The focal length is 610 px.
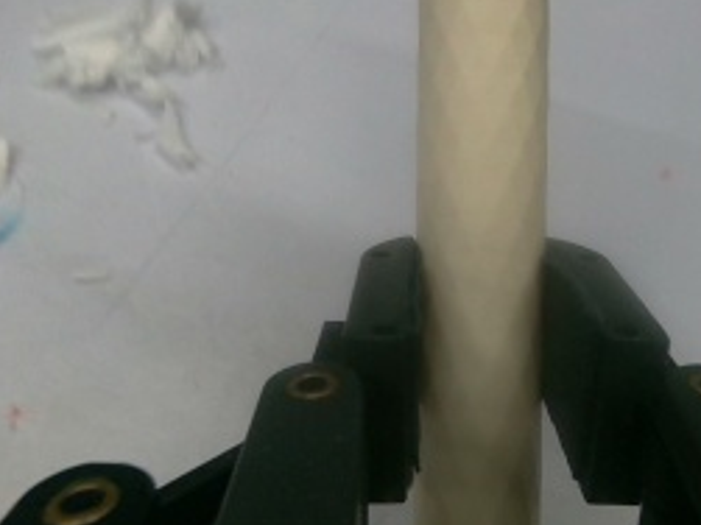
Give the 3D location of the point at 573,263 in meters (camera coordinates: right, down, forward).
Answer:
(0.035, 0.000, 0.091)

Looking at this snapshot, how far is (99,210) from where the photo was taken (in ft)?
0.65

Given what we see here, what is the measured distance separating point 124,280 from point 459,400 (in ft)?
0.40

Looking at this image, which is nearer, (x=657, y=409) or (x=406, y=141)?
(x=657, y=409)

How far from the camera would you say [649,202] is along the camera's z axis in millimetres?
183

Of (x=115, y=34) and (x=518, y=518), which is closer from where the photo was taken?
(x=518, y=518)

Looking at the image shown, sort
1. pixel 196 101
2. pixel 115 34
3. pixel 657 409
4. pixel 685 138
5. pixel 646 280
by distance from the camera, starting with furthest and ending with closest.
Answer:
pixel 115 34 > pixel 196 101 > pixel 685 138 > pixel 646 280 > pixel 657 409

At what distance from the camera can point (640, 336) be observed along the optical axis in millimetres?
72

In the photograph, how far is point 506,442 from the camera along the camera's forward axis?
90 millimetres

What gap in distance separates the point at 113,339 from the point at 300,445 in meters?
0.12

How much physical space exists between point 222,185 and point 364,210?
0.152 ft

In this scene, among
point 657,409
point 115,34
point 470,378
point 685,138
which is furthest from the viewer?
point 115,34

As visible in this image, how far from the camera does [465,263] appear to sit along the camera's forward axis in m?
0.09

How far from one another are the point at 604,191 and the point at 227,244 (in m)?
0.12

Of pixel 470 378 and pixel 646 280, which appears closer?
pixel 470 378

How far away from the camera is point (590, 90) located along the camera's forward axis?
21.1 centimetres

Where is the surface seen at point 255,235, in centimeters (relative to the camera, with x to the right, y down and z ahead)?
(-2.8, -0.8, 18.7)

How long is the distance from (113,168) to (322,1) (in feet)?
0.35

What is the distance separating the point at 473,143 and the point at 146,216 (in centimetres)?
13.0

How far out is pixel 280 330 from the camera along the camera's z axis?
0.17 metres

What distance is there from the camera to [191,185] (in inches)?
7.86

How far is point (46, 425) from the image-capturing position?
16.0 centimetres

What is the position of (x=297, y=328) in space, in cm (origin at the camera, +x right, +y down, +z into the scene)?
(-1.4, 1.8, 17.0)
